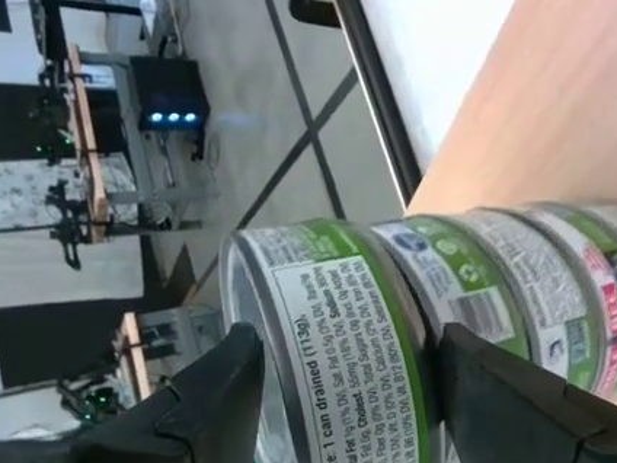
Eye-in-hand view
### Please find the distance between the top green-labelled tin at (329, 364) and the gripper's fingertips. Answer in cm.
approximately 1.2 centimeters

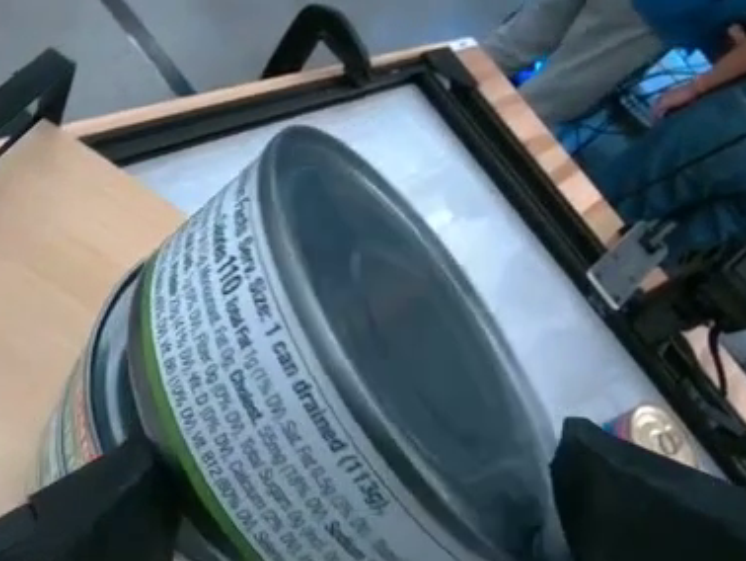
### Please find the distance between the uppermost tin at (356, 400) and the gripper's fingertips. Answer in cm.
approximately 2.9 centimeters

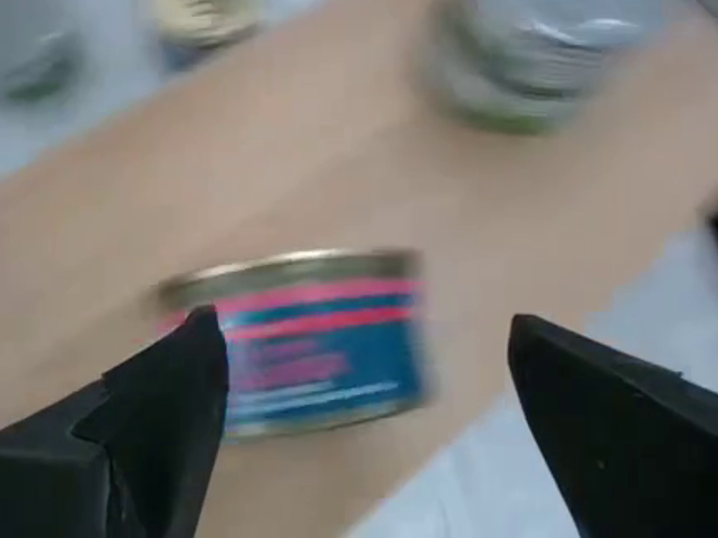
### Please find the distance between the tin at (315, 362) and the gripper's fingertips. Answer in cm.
approximately 6.3 centimeters

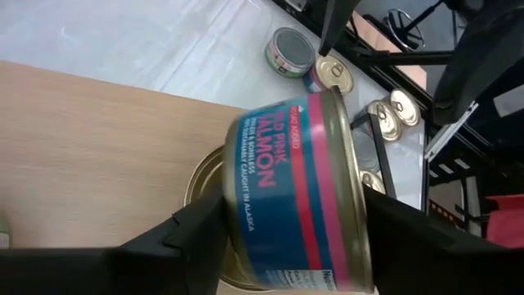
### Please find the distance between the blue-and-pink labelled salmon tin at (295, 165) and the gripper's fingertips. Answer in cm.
approximately 3.0 centimeters

